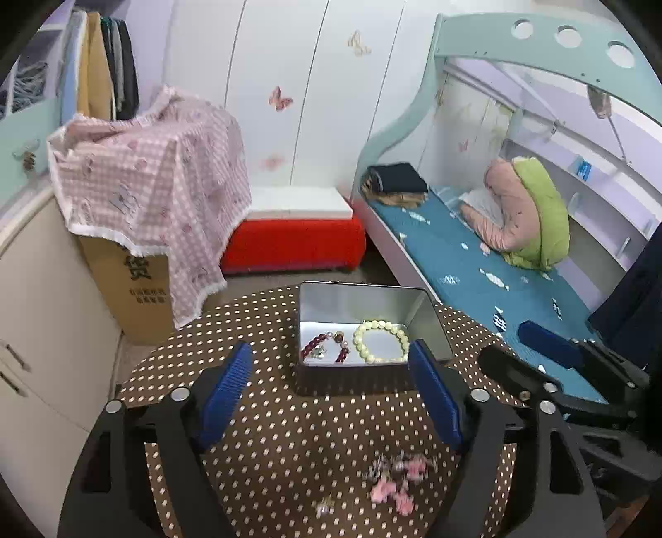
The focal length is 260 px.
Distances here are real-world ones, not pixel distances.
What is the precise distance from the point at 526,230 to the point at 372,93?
1094mm

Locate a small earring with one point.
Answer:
[325, 505]

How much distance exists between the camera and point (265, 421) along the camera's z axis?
8.00 inches

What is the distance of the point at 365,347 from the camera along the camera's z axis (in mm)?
277

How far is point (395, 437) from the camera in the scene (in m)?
0.208

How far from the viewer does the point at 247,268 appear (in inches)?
49.22

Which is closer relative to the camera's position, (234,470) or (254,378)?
(234,470)

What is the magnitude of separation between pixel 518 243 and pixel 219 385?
1.430 metres

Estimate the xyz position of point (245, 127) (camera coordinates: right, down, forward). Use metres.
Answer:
(-0.443, -0.766, 1.096)

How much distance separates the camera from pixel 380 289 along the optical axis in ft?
0.881

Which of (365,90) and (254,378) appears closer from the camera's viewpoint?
(254,378)

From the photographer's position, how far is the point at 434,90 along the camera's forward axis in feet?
3.664

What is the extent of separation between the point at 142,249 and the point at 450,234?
1.297 meters

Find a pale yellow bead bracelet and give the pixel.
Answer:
(382, 342)

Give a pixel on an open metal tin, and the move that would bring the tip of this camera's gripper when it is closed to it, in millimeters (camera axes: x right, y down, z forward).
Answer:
[364, 296], offset (35, -14, 144)

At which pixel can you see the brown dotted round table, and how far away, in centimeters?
(290,435), 19.8 centimeters

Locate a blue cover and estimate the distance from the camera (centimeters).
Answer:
[476,269], 100.5 centimeters

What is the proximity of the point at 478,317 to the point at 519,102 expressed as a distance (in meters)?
1.763

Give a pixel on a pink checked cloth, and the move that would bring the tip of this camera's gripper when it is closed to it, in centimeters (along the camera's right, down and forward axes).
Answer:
(153,182), offset (-43.0, -26.3, 34.4)

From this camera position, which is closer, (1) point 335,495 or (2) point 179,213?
(1) point 335,495

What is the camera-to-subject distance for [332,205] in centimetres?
127.3

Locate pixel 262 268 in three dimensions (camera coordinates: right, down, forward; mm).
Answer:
(-358, -44, 1284)

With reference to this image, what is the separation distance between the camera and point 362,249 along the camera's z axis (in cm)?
139.6
